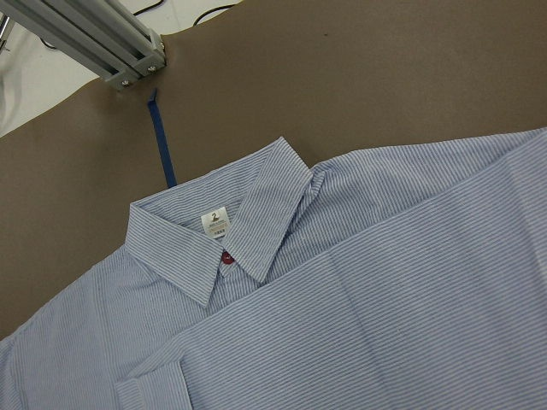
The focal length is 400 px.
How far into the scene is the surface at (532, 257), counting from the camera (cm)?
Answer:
26.4 cm
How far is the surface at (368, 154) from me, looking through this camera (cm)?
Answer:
31.8 cm
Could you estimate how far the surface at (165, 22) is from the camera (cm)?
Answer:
56.1 cm
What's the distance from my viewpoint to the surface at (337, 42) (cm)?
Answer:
35.2 cm
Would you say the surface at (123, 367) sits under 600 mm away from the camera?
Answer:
yep
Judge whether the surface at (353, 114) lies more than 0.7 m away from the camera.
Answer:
nope
